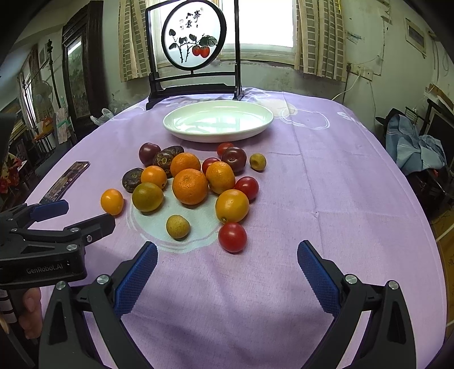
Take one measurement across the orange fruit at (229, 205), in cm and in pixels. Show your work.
Physical size ≈ 3.7 cm
Endpoints: (215, 207), (249, 204)
Size in pixels = sqrt((249 - 215)^2 + (207 - 204)^2) = 34 px
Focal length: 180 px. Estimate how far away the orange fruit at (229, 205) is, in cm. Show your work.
Distance = focal length * physical size / size in pixels = 180 * 3.7 / 34 = 19.6 cm
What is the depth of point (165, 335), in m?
0.11
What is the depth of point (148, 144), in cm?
28.1
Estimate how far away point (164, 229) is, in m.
0.20
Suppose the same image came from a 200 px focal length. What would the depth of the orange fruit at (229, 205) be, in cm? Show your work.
Distance = focal length * physical size / size in pixels = 200 * 3.7 / 34 = 21.8 cm
